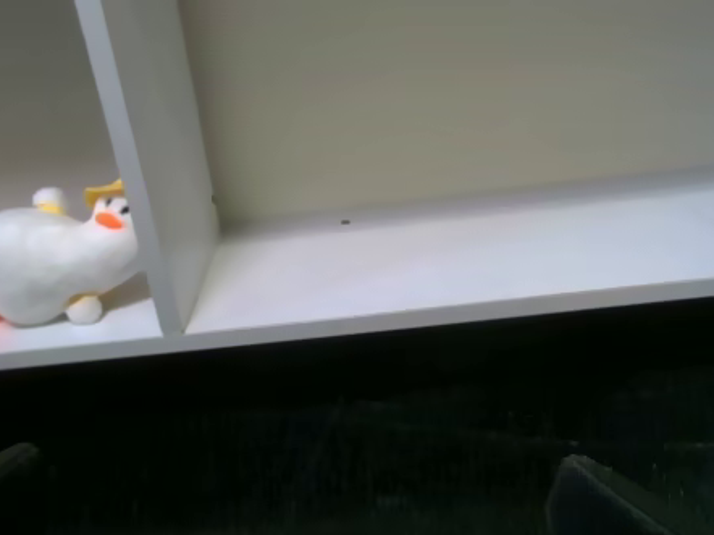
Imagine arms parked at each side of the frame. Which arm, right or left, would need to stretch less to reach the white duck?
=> Left
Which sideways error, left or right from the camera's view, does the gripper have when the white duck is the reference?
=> Right
